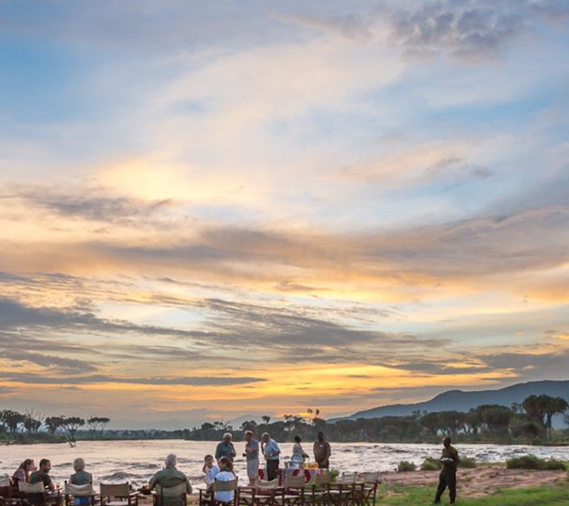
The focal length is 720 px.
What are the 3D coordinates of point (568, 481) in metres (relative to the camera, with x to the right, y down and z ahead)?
(10.65, 8.56, 27.86)

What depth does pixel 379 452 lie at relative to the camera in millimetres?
79892

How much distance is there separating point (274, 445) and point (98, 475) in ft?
76.0

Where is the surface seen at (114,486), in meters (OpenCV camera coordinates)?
(-3.88, 5.33, 16.55)

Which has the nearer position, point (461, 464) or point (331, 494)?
point (331, 494)

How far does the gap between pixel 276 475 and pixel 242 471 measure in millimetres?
22930

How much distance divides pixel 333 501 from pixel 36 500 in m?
7.68

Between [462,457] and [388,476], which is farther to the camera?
[462,457]

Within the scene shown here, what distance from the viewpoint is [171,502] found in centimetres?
1692

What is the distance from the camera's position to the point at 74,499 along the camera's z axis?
17.4 m

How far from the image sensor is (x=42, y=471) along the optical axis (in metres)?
18.5

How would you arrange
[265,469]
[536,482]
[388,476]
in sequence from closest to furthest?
[265,469]
[536,482]
[388,476]

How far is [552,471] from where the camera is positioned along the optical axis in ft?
111

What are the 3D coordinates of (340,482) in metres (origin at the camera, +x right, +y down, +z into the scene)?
(1.52, 6.21, 19.90)

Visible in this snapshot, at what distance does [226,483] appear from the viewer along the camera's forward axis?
17.2 m

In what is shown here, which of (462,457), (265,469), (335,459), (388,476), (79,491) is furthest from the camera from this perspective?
(335,459)

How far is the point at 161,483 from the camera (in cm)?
1687

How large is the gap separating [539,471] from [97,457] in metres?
43.8

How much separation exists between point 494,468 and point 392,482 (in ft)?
32.0

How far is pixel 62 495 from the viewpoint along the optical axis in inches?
795

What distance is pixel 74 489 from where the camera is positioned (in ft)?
55.8

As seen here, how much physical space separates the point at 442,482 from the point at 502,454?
46580mm

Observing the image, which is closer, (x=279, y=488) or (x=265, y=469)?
(x=279, y=488)
